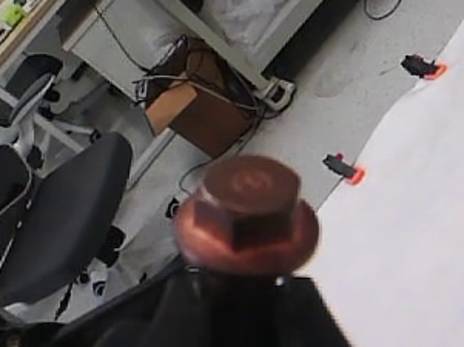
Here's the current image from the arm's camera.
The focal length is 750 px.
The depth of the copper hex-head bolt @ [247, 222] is 9.2 cm.
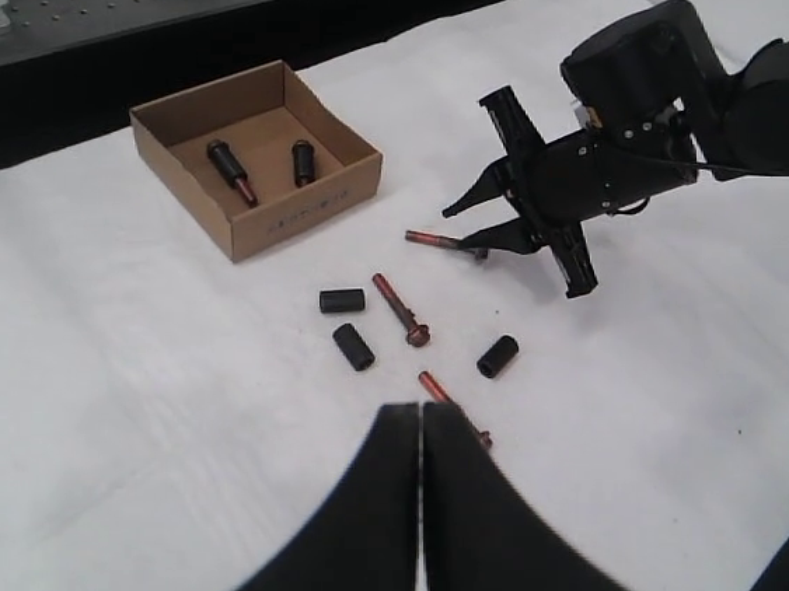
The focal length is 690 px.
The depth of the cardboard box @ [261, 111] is 64.1 cm.
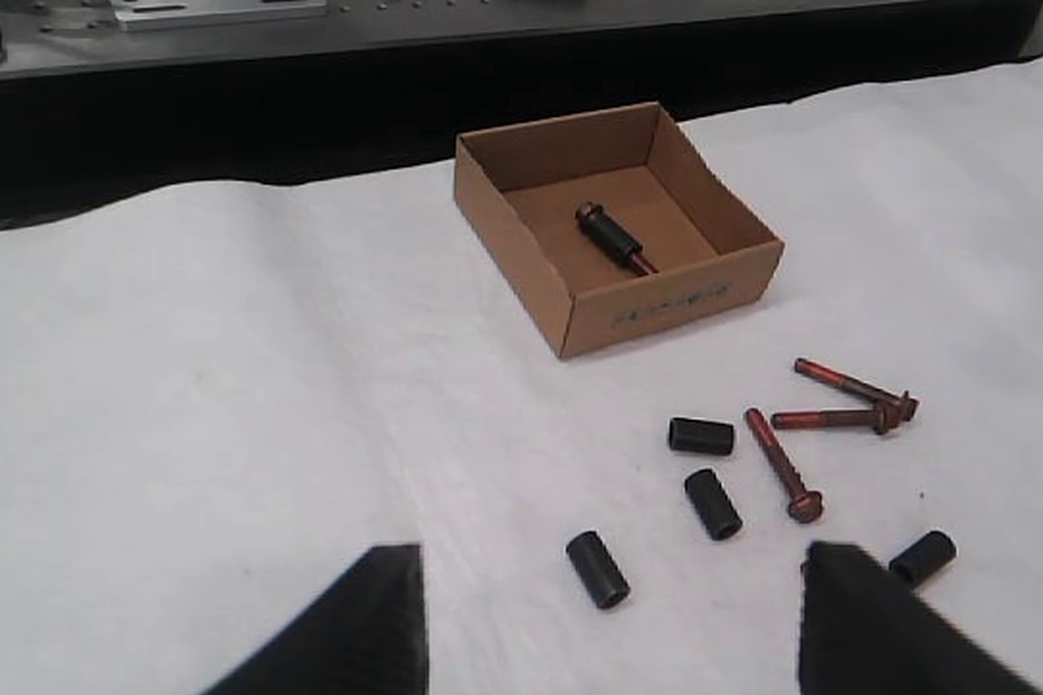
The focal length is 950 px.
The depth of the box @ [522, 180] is 60.6 cm.
